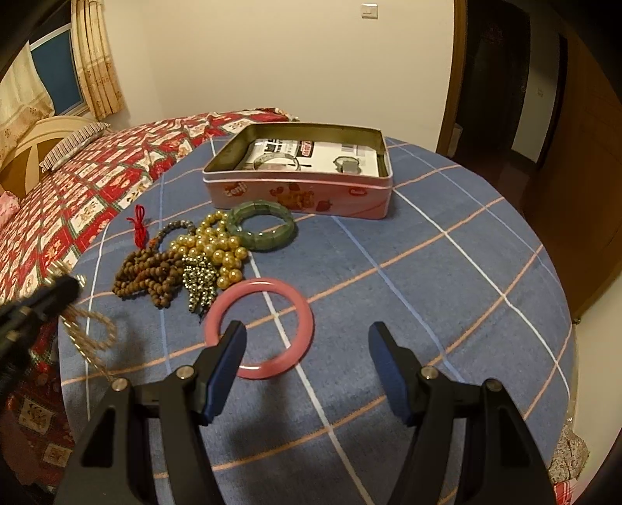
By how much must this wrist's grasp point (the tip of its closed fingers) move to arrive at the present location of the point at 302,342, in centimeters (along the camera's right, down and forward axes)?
(-0.2, 1.6, 2.5)

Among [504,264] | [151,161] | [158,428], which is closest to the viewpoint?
[158,428]

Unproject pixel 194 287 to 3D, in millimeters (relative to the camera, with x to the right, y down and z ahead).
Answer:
(-91, 18, 183)

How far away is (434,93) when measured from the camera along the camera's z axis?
871 mm

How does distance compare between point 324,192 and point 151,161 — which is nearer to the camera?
point 324,192

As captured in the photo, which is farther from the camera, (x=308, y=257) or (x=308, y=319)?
(x=308, y=257)

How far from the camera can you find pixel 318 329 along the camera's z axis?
0.16 m

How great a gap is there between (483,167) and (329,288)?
237.0 cm

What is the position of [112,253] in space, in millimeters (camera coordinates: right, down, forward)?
(-230, -14, 217)

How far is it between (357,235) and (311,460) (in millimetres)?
189

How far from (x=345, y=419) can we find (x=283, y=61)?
1.65 metres

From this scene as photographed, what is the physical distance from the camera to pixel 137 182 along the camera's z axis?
33.6cm

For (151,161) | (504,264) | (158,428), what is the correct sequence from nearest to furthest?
(158,428), (504,264), (151,161)

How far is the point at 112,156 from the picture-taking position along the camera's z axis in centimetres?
54.0

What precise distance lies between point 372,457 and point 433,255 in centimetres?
17.4

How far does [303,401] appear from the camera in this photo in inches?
5.10

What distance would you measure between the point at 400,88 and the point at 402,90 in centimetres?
1.4

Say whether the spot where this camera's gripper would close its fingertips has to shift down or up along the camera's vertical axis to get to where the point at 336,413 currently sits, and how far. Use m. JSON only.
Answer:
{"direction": "down", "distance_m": 0.054}

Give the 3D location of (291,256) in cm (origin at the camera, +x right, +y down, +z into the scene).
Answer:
(-1.1, -0.8, 20.7)

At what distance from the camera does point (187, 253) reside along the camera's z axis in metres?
0.20

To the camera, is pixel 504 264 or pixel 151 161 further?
pixel 151 161

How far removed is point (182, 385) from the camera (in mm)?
65

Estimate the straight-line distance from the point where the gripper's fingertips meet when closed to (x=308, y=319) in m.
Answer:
0.04

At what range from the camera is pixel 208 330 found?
162 millimetres

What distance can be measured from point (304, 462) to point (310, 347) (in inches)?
3.05

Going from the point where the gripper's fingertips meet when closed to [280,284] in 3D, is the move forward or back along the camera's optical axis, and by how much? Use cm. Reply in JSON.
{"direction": "forward", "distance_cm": 5.6}

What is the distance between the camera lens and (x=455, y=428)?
103 mm
